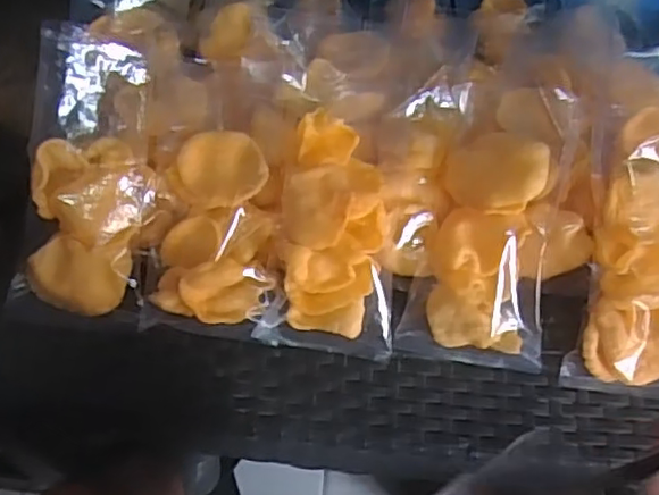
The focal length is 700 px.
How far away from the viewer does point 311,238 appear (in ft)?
1.52

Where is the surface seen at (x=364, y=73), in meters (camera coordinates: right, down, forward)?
(0.027, -0.134, 0.538)

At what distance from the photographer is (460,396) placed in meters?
0.47

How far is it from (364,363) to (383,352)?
0.60 inches

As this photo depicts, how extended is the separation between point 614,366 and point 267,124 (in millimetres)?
283

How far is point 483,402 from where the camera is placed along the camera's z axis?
46.4 cm

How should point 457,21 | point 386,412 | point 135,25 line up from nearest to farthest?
1. point 386,412
2. point 135,25
3. point 457,21

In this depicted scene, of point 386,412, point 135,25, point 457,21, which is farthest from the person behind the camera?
point 457,21

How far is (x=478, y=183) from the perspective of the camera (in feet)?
1.59

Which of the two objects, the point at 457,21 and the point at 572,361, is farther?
the point at 457,21

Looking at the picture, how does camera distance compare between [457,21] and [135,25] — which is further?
[457,21]

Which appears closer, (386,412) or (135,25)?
(386,412)

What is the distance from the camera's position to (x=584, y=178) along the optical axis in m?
0.47

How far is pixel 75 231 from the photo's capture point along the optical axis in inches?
17.88

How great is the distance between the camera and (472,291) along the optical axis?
1.563 ft

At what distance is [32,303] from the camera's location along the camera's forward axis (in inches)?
18.76

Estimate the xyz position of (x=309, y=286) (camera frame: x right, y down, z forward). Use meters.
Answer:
(-0.013, 0.026, 0.471)

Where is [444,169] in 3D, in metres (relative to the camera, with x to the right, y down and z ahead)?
(0.082, -0.055, 0.498)

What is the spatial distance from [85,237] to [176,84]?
0.14 metres

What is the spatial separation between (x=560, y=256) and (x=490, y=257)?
0.05m

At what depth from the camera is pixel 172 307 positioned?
1.534 ft

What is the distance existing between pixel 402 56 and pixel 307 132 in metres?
0.12

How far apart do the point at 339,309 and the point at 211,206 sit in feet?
0.36
